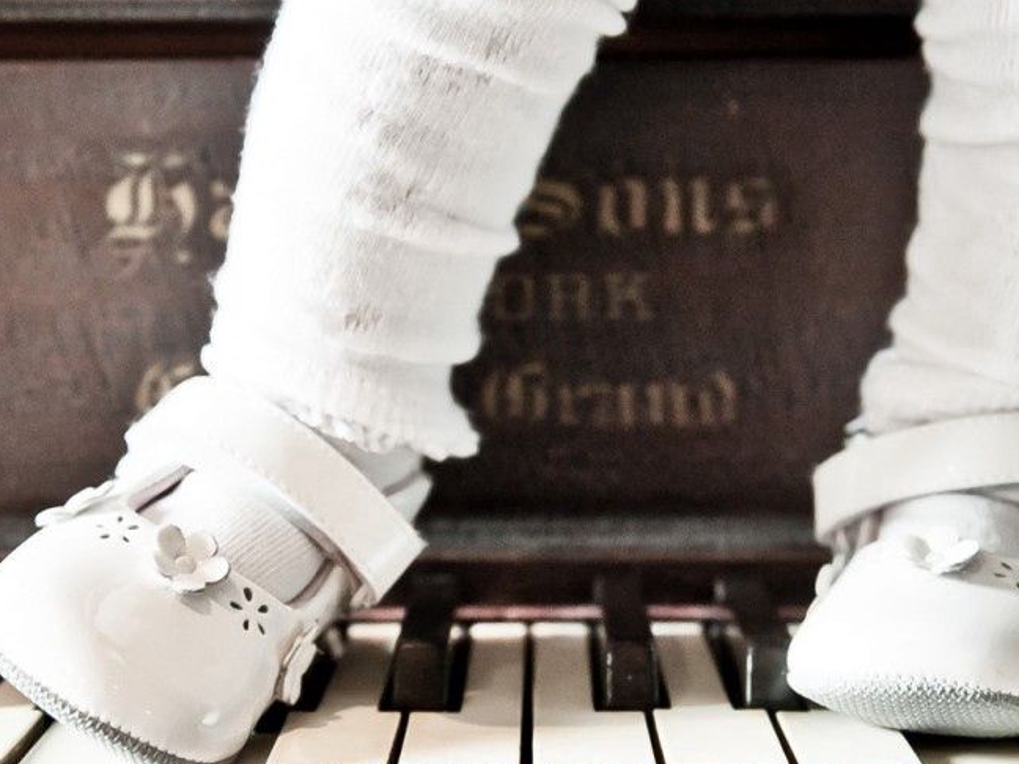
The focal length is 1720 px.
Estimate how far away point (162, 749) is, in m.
0.302
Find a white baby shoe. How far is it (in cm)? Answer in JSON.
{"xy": [178, 591], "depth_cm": 30.8}
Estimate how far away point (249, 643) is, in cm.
31.0
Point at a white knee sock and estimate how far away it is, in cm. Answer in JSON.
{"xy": [453, 16], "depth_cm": 31.2}
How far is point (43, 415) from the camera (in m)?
0.413
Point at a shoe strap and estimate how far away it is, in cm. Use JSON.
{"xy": [971, 459], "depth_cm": 34.0}
